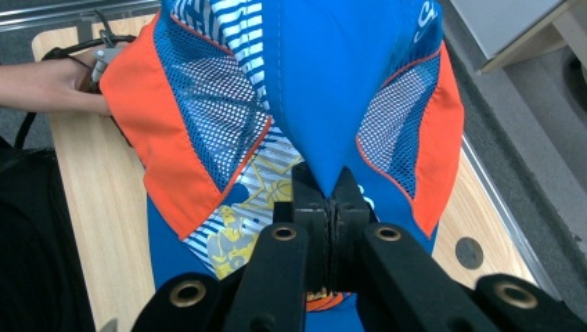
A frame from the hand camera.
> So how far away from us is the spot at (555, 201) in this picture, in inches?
48.8 in
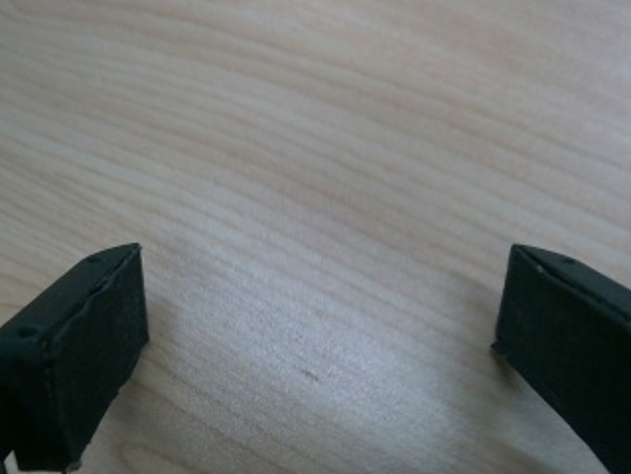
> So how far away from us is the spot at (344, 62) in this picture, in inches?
5.6 in
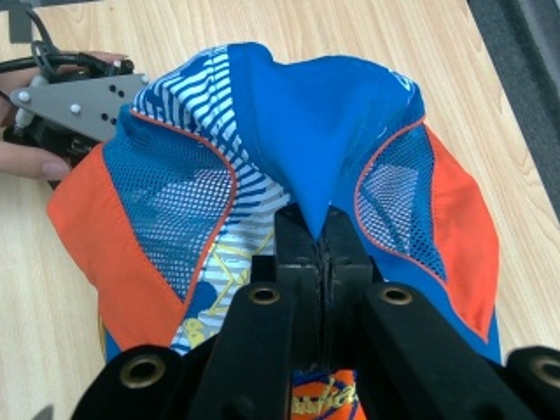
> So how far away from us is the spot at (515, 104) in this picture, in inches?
47.5 in
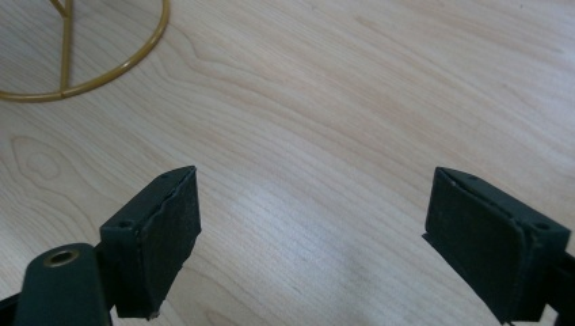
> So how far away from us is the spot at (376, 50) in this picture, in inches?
8.6 in
